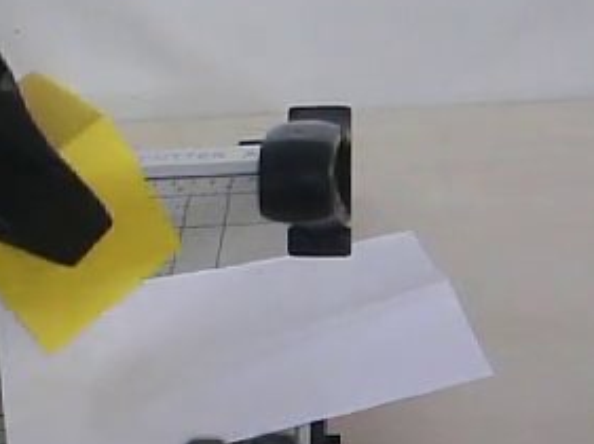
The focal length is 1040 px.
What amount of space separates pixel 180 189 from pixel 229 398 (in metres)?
0.173

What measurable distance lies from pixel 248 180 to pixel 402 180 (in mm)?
110

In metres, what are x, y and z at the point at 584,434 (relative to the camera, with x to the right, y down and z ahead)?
(0.111, 0.082, 0.410)

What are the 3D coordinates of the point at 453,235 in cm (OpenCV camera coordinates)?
(8.0, 0.7, 54.1)

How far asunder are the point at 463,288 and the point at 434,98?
0.689 ft

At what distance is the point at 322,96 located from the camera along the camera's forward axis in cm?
68.2

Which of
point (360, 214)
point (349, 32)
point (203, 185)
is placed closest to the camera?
point (203, 185)

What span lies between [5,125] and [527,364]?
249mm

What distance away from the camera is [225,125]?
0.678 metres

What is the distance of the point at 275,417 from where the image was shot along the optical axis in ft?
1.200

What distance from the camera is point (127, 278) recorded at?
378 mm

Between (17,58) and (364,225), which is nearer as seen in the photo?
(364,225)

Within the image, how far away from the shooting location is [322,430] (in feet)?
1.213

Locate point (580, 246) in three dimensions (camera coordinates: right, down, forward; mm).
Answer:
(140, 12, 525)

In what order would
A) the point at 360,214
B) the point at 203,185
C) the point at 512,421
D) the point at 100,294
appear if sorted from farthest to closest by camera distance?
1. the point at 360,214
2. the point at 203,185
3. the point at 512,421
4. the point at 100,294

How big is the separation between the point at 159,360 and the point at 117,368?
0.016 metres

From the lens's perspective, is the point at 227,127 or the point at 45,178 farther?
the point at 227,127

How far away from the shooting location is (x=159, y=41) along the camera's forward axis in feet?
2.192

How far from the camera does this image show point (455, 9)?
2.116 feet

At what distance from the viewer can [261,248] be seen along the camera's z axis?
0.472 metres

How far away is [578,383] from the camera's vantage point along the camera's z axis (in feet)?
1.429

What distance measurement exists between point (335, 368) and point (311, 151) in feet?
0.508
